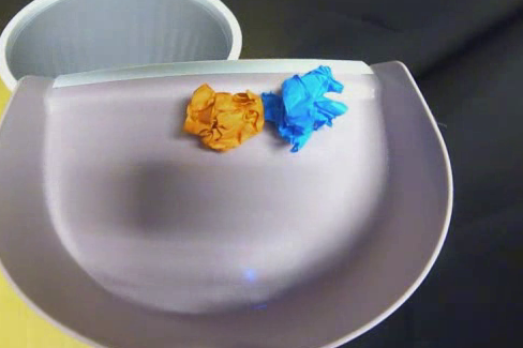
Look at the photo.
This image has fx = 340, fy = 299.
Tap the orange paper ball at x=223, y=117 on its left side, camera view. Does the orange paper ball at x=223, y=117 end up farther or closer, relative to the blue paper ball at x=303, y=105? closer
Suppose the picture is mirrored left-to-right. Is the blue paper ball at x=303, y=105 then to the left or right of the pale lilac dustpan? left
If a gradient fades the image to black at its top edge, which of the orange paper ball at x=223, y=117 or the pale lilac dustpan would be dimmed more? the orange paper ball
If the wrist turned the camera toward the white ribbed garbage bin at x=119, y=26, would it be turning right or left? left
